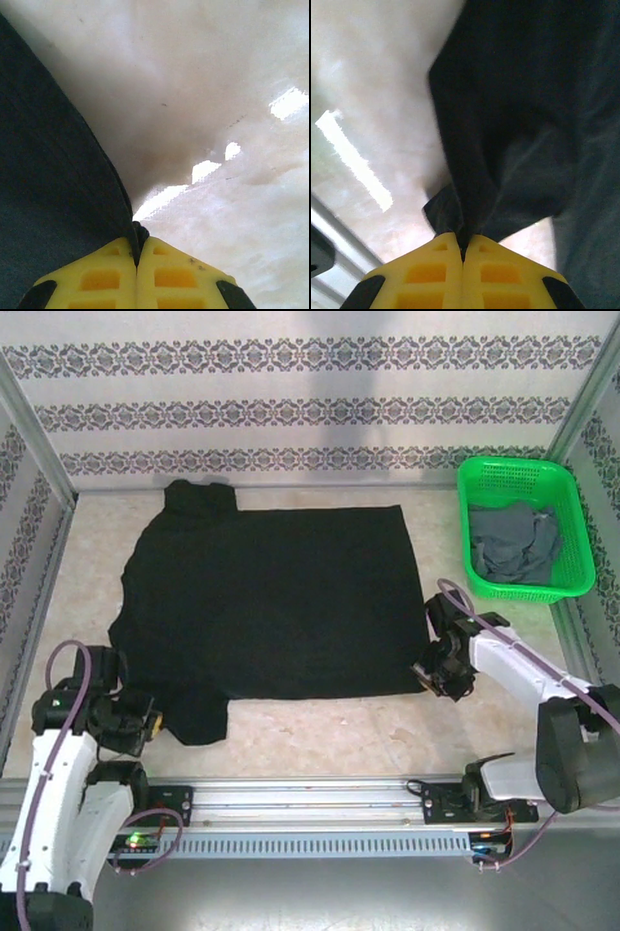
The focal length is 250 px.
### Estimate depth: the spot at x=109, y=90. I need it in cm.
9.4 cm.

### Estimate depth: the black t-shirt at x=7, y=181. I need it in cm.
11.1 cm.

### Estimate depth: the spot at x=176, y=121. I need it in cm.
9.8 cm.

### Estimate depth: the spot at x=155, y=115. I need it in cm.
9.8 cm.

